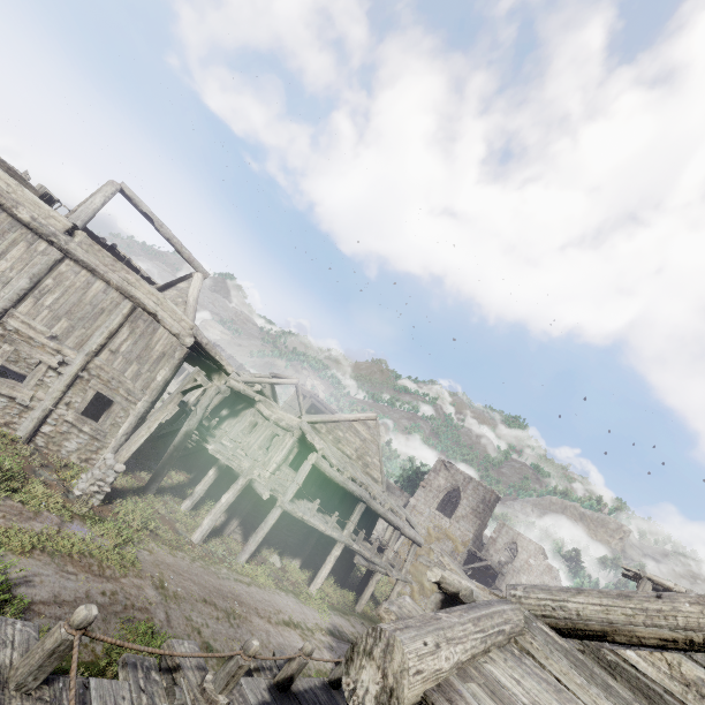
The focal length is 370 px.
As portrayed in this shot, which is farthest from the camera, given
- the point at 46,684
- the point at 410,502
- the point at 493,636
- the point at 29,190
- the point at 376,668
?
the point at 410,502

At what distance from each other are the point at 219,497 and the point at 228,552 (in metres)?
3.51

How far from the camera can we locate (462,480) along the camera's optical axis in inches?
1303

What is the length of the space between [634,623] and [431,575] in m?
5.34

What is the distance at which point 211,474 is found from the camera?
15.6 metres

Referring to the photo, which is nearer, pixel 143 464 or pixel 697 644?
pixel 697 644

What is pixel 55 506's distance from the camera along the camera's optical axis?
9.13 metres

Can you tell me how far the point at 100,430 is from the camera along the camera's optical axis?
40.4 ft

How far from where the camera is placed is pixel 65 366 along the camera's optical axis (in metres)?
11.4

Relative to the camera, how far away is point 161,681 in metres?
4.56

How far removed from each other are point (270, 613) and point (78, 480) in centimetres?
729

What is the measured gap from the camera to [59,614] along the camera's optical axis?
6445mm

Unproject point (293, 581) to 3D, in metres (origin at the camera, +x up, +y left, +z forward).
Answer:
(-10.65, 2.76, 17.04)

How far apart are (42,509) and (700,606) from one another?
1176cm

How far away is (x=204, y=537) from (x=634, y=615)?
1345 centimetres

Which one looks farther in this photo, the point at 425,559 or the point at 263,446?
the point at 263,446

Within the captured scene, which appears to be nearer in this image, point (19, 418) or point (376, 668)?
point (376, 668)

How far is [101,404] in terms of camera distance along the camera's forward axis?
1460 centimetres

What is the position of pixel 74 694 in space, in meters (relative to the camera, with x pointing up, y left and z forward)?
(-2.77, 2.25, 2.96)

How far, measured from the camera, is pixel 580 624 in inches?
142

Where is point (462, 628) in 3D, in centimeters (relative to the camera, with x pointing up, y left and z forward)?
(-204, -81, 271)

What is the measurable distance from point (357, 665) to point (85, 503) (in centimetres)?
1120

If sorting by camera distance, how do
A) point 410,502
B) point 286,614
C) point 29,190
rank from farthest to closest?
point 410,502, point 286,614, point 29,190
